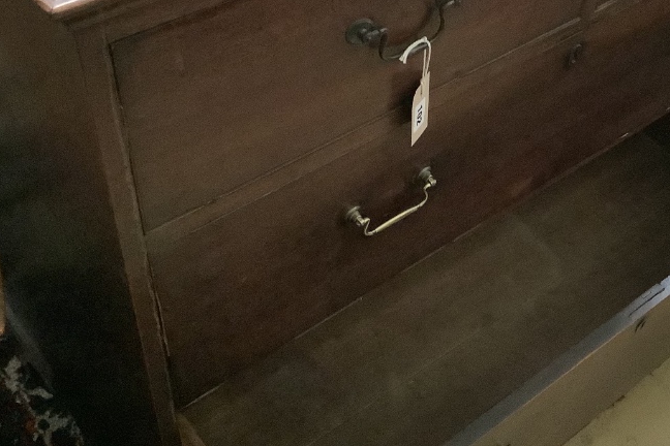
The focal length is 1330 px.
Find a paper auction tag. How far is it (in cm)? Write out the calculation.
Position in the image: (421, 90)
Endpoints: (413, 146), (422, 36)
Size in the image = √((422 - 413)² + (146 - 36)²) = 110 px
Real size ≈ 10.2 cm
Distance from the camera = focal length · real size / size in the image = 1330 · 10.2 / 110 = 123.3 cm
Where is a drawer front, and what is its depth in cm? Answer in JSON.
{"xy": [308, 57], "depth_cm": 112.6}
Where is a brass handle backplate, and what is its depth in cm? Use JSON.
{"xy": [382, 32], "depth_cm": 114.6}
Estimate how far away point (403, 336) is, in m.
1.668
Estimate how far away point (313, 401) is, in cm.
158.7
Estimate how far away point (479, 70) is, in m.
1.301
